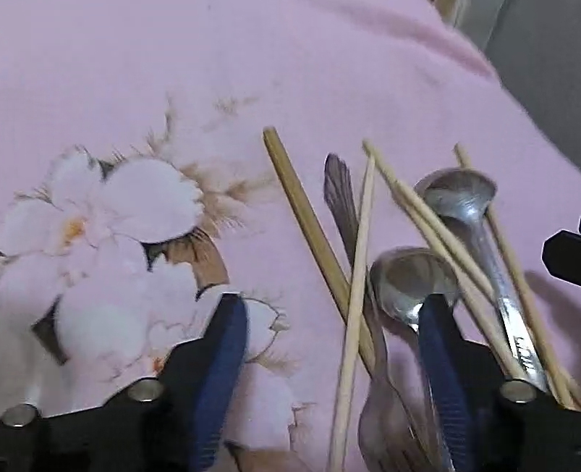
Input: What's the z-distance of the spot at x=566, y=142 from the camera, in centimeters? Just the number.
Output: 74.9
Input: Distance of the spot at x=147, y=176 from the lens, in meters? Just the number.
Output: 0.197
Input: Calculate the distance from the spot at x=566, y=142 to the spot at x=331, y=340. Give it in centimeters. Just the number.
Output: 82.3
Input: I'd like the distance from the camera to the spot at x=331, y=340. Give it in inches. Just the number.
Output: 6.3
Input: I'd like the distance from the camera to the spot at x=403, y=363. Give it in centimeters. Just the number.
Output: 15.4
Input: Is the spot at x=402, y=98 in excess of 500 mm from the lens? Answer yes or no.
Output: No
